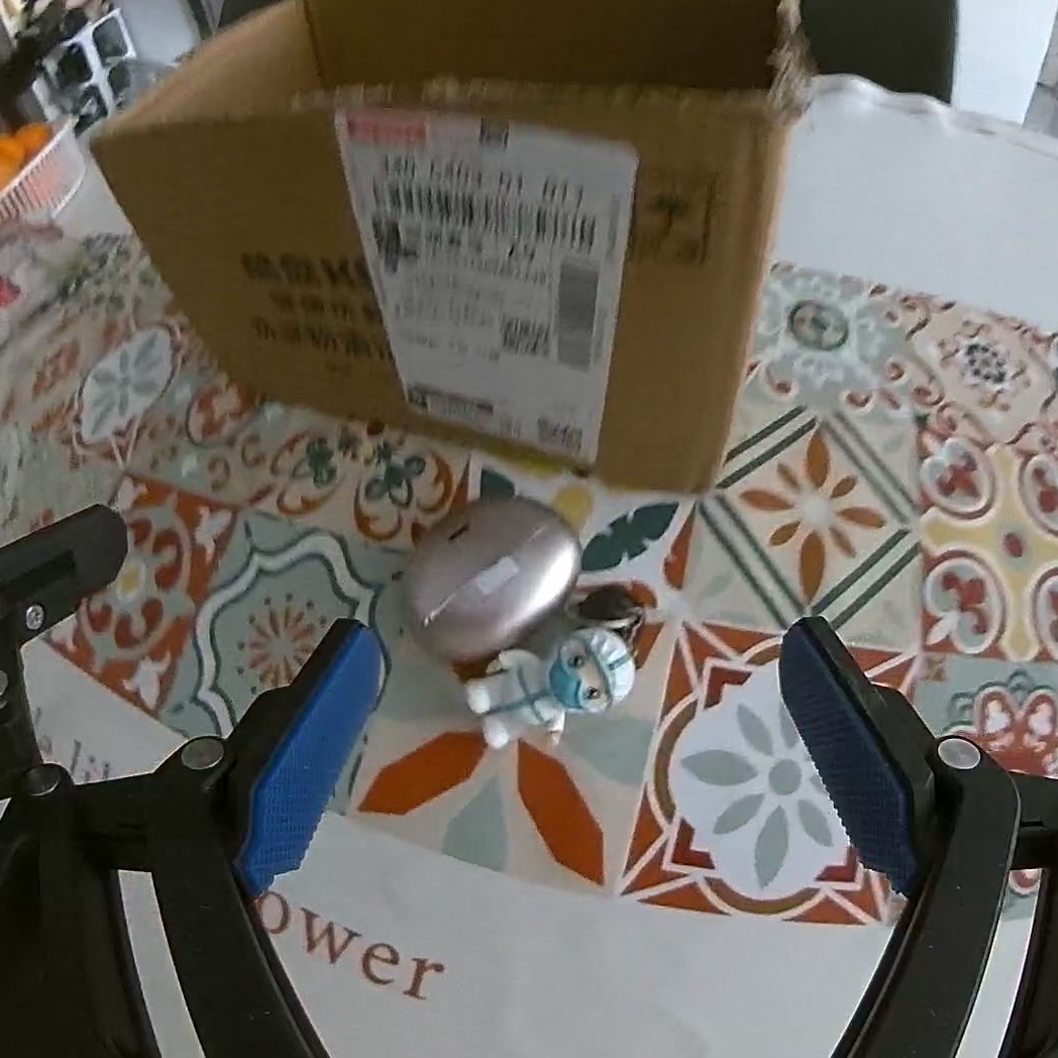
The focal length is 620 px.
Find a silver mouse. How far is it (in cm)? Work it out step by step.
Location: (494, 565)
Edges: (412, 632), (561, 517)
Size in the image = √((561 − 412)² + (632 − 517)²) = 188 px
True size ≈ 6.1 cm
Distance from the camera = focal length × true size ÷ size in the image = 620 × 6.1 ÷ 188 = 20.1 cm
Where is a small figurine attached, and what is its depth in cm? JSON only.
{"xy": [589, 674], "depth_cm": 17.6}
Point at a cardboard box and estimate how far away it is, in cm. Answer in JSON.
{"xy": [488, 109], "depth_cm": 11.8}
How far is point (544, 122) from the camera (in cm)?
11.8
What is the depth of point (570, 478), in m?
0.24
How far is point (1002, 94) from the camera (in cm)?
99.1
